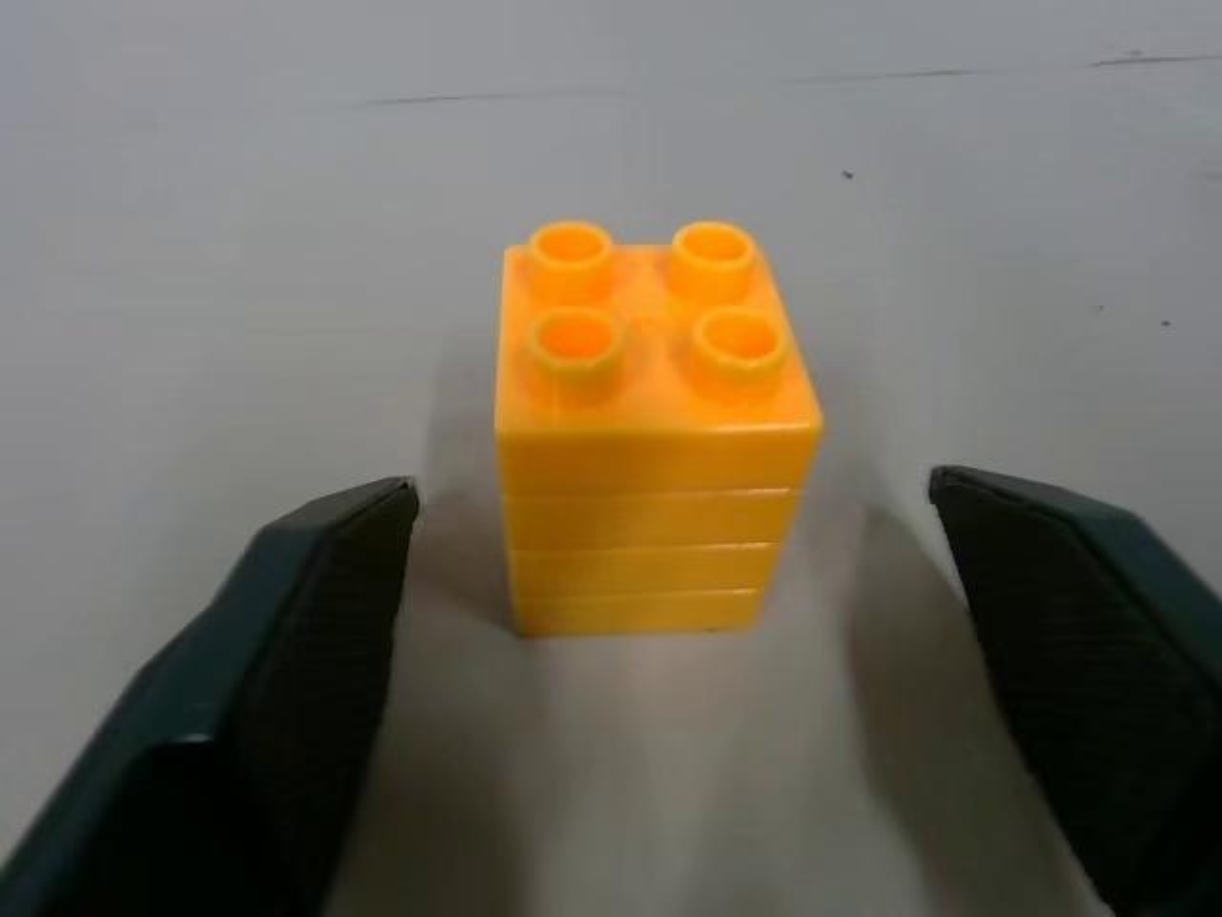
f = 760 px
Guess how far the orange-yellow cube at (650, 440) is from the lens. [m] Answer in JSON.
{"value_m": 0.074}
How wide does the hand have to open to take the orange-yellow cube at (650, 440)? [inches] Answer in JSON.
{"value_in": 1.2}
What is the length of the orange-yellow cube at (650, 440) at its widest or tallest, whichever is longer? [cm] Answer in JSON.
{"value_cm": 4.9}
